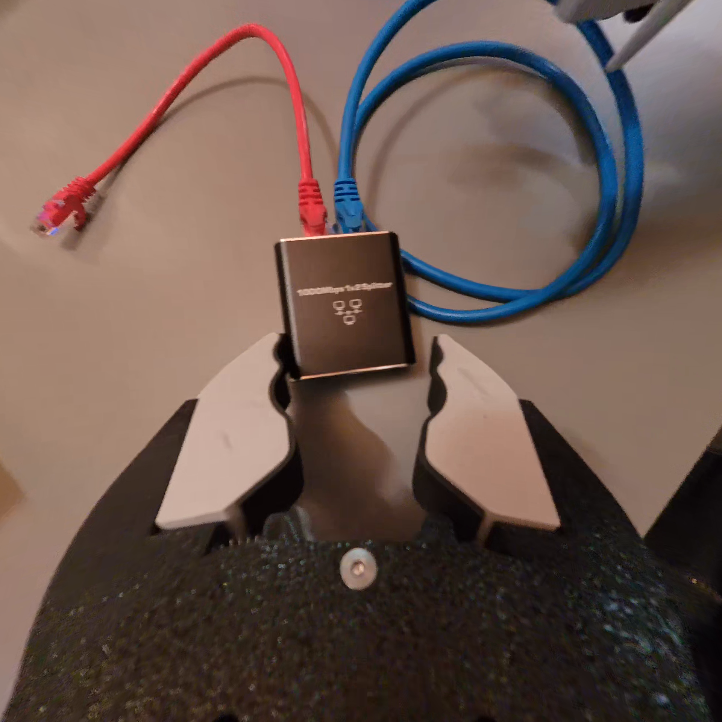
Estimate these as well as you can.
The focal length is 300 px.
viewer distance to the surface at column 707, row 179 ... 6 inches
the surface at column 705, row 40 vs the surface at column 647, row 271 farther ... the surface at column 705, row 40
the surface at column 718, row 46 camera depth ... 6 inches
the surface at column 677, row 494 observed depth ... 6 inches
